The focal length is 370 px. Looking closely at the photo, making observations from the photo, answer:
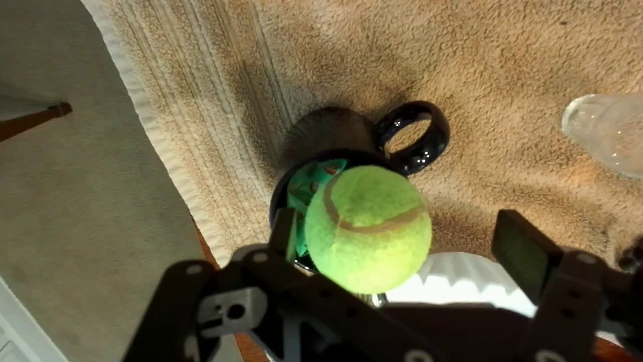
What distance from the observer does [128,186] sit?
44.91 inches

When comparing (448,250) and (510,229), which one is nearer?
(510,229)

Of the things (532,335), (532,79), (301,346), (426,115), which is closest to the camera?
(532,335)

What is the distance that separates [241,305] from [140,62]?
0.694ft

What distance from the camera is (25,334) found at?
1333 mm

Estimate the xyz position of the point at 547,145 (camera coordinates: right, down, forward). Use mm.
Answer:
(173, -29, 285)

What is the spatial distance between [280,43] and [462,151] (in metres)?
0.156

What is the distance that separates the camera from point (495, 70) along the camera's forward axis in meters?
0.260

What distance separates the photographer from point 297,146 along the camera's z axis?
0.233 m

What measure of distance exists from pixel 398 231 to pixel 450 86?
15.0 centimetres

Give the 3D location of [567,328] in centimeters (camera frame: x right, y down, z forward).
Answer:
(5.2, 3.1, 7.9)

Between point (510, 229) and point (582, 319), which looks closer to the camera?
point (582, 319)

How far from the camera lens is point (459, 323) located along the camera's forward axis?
0.294 feet

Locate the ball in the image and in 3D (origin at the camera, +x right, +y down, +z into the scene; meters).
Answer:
(369, 251), at (0.020, 0.029, 0.158)

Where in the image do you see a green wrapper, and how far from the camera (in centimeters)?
(301, 193), 21.3 centimeters

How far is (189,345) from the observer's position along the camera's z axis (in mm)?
81

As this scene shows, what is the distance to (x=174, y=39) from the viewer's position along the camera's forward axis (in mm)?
249

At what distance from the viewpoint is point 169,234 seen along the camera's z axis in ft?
3.997

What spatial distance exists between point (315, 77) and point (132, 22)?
0.414ft
